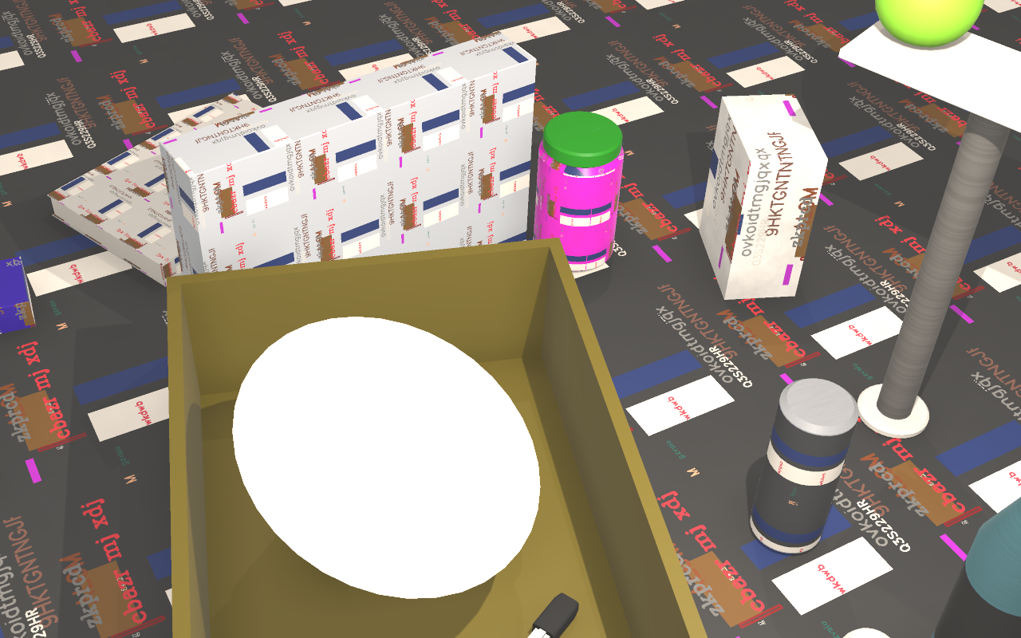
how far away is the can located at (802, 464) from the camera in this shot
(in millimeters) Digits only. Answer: 877
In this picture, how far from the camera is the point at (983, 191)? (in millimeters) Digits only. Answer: 888
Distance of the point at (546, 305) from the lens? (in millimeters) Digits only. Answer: 1042
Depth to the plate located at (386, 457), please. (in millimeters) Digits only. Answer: 852
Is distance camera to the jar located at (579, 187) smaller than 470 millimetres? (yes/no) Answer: no
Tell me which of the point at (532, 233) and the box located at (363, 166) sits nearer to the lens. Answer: box located at (363, 166)
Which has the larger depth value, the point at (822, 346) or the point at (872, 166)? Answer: point at (872, 166)
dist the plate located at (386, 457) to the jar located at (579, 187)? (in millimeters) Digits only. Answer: 352
